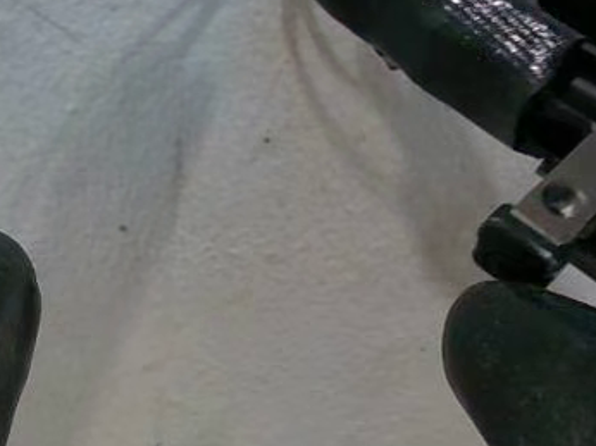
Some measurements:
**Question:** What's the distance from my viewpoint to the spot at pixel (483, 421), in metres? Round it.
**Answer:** I'd estimate 0.10 metres.

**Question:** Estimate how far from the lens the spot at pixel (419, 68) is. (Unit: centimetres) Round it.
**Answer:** Roughly 15 centimetres.

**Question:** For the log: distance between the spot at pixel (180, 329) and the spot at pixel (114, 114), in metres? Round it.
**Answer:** Just about 0.07 metres.

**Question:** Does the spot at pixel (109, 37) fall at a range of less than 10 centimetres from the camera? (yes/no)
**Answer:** No.

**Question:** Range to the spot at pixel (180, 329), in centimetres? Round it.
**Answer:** Looks like 22 centimetres.

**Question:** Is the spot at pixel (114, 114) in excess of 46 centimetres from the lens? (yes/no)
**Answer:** No.

